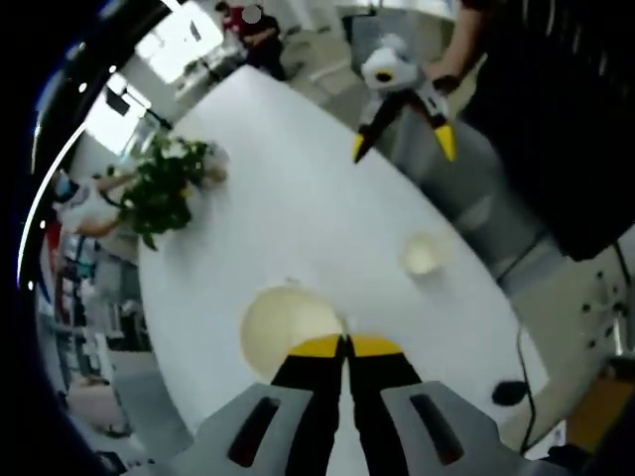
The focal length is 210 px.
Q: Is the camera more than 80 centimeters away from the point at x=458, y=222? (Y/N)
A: N
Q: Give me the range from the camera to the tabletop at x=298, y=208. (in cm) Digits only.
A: 52.9
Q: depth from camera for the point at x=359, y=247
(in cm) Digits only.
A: 45.7
